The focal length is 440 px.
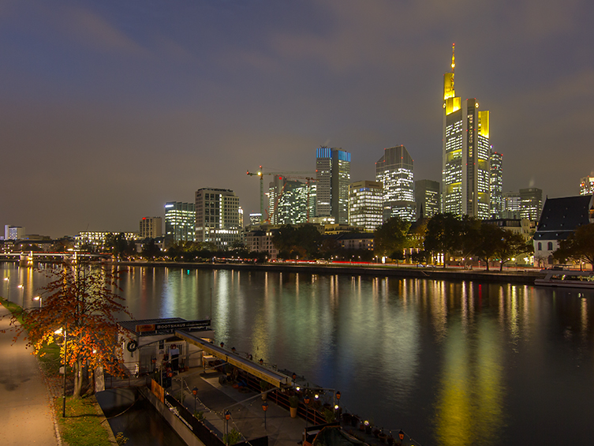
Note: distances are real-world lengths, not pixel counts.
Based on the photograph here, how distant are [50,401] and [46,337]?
237 centimetres

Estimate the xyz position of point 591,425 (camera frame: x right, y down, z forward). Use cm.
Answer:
(1258, 873, 2009)

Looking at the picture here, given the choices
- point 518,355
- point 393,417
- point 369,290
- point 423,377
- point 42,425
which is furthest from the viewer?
point 369,290

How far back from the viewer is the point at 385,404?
21.5 meters

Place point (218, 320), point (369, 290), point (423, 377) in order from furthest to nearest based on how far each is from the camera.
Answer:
point (369, 290)
point (218, 320)
point (423, 377)

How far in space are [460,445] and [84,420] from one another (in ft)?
45.6

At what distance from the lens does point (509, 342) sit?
3505cm

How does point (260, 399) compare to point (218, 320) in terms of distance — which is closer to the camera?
point (260, 399)

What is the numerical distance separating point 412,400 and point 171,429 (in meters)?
11.7

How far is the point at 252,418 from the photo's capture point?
15196 mm

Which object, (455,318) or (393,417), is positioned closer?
(393,417)

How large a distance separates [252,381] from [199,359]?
134 inches

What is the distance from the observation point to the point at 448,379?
84.2 feet

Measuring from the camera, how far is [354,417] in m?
16.1

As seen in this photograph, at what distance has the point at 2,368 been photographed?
63.6 feet

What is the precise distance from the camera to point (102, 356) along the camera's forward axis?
16.3 m

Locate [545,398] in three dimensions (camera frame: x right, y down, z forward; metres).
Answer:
(12.34, 8.76, 23.18)

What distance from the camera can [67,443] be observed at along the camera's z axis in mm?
12676

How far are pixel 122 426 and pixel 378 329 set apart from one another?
88.4 ft

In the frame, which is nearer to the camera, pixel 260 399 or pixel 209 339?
pixel 260 399

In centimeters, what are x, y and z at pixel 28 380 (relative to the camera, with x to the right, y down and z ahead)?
(-1118, 659, 1772)

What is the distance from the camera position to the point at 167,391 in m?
17.5

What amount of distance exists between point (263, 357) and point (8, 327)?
17.5m
